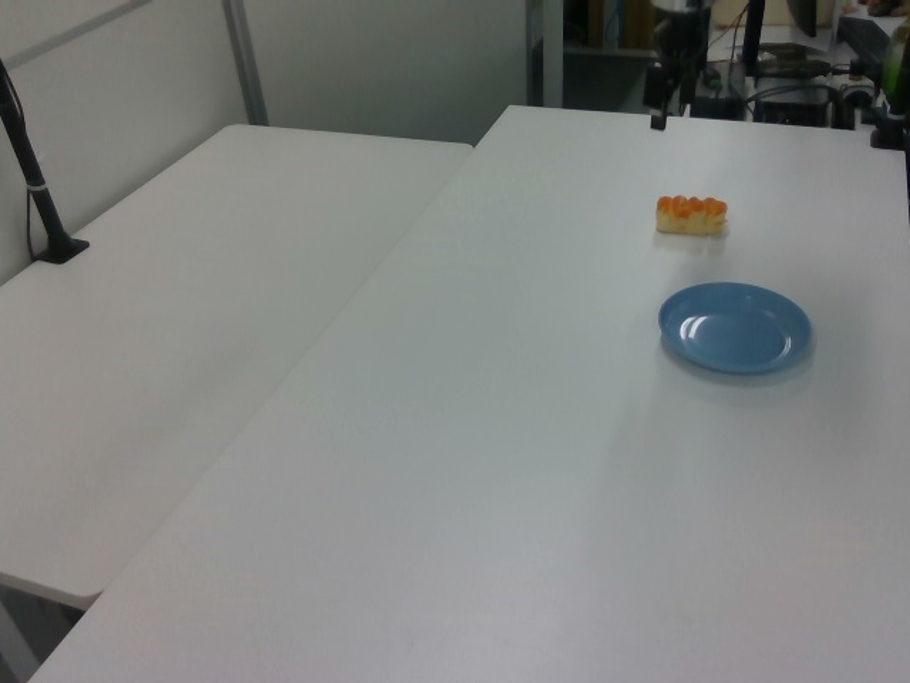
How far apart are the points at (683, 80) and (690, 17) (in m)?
0.15
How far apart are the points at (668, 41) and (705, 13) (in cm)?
5.7
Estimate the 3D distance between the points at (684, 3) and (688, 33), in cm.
4.4
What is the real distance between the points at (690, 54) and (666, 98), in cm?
7.3
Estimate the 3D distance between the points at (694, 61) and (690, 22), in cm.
8.2
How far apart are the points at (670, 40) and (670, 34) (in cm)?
0.8
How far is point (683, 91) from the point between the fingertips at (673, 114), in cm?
4.6
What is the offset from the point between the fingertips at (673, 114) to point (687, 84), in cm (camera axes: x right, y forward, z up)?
2.2, 0.6, 4.5
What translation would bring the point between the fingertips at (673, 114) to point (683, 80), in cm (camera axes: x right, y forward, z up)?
1.6, 0.6, 5.2
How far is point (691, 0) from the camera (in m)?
1.11
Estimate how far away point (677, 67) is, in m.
1.19
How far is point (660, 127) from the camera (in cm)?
122.8
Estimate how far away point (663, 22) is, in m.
1.15
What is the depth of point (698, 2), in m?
1.11
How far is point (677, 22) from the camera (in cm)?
114.1
